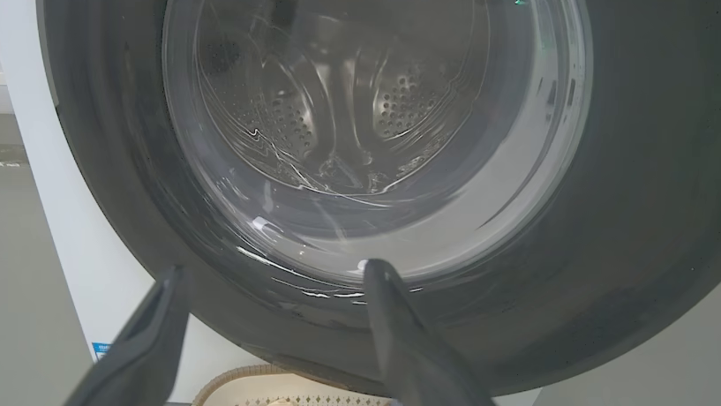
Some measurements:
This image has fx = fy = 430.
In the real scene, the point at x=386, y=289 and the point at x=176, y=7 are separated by 319 mm, point to point.
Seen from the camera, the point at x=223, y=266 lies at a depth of 410 mm.
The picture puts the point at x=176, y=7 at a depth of 319 mm.
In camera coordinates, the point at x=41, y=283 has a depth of 743 mm.
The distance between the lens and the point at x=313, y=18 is 372 mm.
